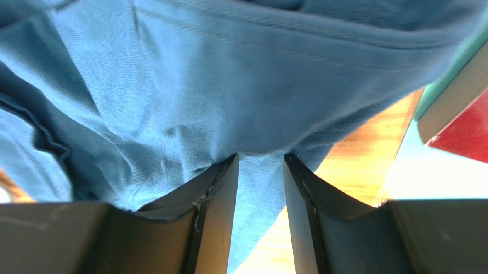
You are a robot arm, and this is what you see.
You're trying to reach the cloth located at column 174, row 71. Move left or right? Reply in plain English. Left, that's it.
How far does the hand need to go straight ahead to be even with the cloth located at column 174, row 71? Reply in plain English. Approximately 12 mm.
